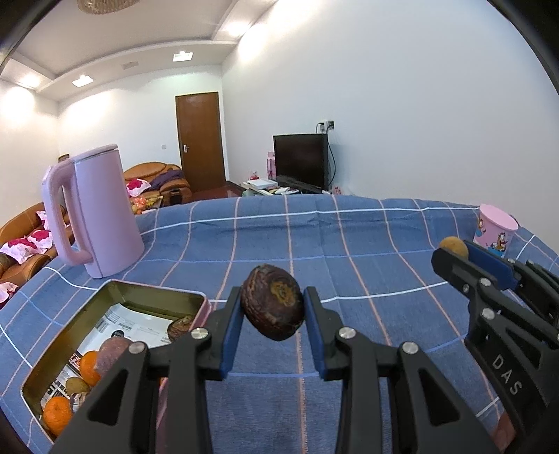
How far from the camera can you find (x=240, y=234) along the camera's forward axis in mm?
358

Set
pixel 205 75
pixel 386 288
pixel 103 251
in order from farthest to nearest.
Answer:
pixel 205 75
pixel 103 251
pixel 386 288

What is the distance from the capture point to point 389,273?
0.865 ft

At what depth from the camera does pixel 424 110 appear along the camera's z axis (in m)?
0.79

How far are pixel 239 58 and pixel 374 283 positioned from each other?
3731mm

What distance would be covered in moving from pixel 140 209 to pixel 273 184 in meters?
1.31

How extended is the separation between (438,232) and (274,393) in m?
0.39

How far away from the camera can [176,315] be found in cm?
21.0

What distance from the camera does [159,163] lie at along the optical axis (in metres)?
3.27

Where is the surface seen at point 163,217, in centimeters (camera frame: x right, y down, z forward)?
(-22.5, -4.4, 39.4)

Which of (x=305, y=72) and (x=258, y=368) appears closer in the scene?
(x=258, y=368)

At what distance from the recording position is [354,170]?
1.43 m

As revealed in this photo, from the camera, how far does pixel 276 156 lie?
204.0 centimetres

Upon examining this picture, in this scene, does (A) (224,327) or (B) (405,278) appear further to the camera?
(B) (405,278)

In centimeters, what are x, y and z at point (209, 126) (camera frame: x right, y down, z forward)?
(-127.8, -224.1, 369.6)

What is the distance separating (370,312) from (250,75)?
323.9 centimetres

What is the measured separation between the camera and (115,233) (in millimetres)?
290
